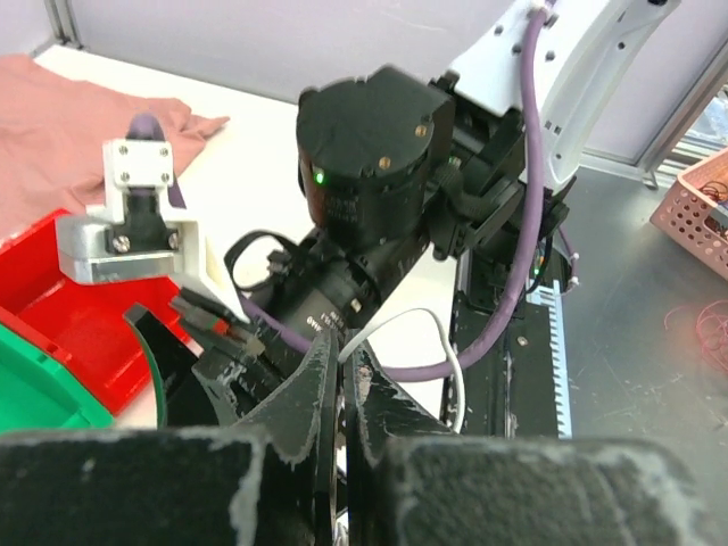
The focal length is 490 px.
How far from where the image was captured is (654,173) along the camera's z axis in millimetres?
834

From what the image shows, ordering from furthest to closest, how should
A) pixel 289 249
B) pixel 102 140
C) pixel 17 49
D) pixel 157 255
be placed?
1. pixel 17 49
2. pixel 102 140
3. pixel 289 249
4. pixel 157 255

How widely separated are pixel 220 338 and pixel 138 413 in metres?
0.307

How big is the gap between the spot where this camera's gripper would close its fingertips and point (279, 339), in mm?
61

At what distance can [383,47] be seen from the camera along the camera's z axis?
77.9cm

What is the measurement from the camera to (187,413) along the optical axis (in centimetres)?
25.6

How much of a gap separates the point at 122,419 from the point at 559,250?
0.556 m

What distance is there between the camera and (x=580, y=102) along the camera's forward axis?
0.432m

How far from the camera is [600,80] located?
41.4 centimetres

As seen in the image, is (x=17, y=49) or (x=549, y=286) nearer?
(x=549, y=286)

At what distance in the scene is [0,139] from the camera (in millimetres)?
600

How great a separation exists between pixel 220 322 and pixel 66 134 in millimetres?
587

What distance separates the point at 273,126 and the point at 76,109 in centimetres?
27.5

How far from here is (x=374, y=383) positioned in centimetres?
9.8

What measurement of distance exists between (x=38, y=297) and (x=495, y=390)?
480 mm

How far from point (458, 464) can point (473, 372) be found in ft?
1.689

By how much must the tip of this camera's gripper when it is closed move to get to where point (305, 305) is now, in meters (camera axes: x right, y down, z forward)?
(-0.021, -0.004, 0.082)

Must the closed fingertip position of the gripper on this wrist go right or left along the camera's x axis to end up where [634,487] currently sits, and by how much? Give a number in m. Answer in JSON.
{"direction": "right", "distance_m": 0.024}

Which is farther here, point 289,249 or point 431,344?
point 431,344

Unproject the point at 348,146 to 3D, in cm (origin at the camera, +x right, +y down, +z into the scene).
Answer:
(-0.6, -4.9, 19.0)

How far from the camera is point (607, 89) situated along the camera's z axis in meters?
0.421

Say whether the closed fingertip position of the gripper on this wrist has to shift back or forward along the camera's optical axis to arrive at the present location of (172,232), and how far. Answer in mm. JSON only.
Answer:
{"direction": "forward", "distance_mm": 37}

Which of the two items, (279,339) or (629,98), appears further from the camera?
(629,98)

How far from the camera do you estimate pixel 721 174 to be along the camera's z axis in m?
0.777

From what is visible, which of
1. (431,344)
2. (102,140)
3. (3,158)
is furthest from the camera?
(102,140)

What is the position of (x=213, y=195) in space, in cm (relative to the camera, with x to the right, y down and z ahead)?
(-19.5, -10.0, 62.7)

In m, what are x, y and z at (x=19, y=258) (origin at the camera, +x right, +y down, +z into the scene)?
(-0.325, -0.013, 0.448)
